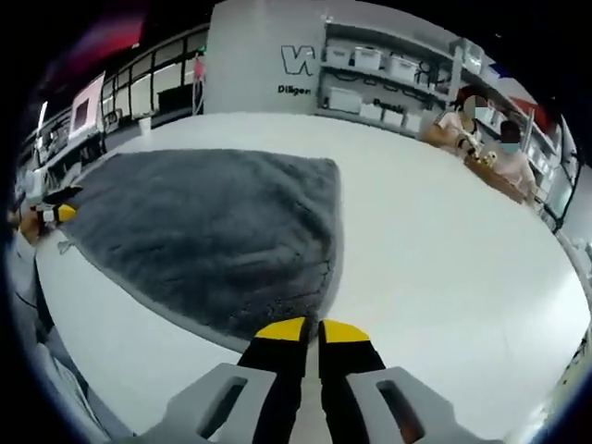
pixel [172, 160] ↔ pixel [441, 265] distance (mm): 485
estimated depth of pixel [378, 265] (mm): 172
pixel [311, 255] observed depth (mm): 167
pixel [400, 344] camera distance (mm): 113
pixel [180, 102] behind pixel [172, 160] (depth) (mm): 2105
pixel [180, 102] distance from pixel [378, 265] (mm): 4016
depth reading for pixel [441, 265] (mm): 179
